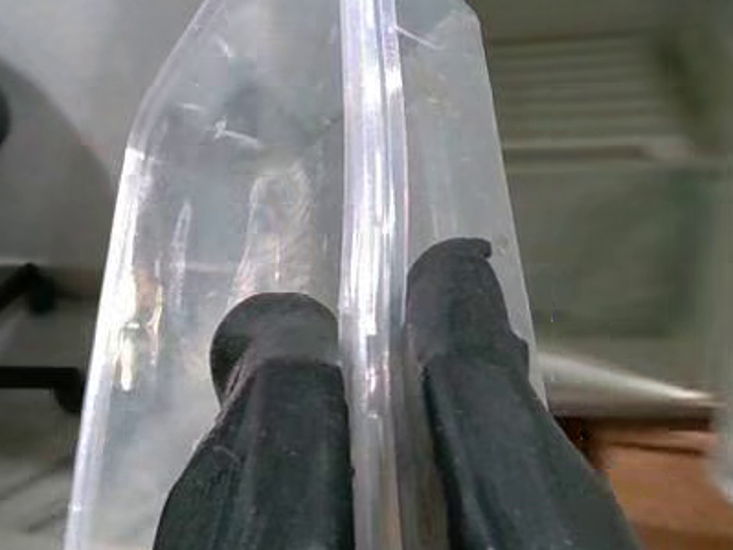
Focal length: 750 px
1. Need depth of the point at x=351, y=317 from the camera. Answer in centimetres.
8.7
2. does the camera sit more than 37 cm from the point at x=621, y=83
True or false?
true
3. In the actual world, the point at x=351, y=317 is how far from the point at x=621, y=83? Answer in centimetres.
79.7
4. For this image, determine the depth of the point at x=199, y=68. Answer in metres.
0.194
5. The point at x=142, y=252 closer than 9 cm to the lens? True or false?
false
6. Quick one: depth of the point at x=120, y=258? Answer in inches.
7.6
